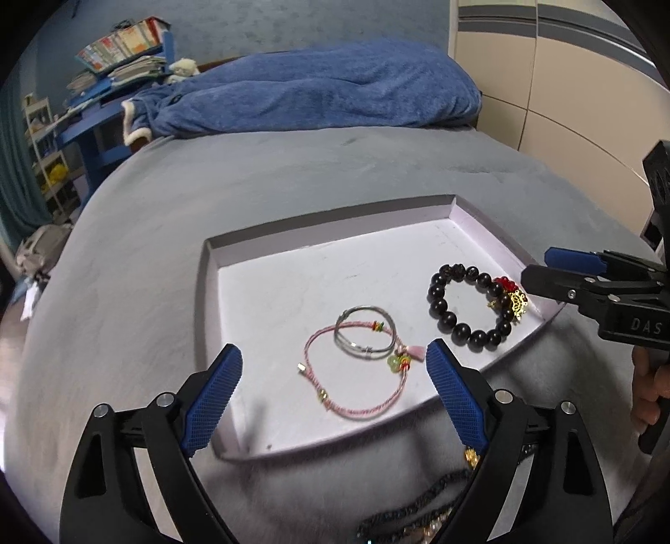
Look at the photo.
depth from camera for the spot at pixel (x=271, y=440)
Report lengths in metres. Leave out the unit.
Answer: 0.130
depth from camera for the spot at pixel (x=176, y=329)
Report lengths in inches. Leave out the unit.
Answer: 7.4
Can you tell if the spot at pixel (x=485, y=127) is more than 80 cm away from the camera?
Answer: Yes
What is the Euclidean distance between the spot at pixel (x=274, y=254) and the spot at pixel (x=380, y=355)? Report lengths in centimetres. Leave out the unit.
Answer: 14.2
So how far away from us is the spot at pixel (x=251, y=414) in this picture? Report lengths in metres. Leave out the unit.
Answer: 0.141
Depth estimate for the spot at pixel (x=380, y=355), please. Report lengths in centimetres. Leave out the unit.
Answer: 17.5
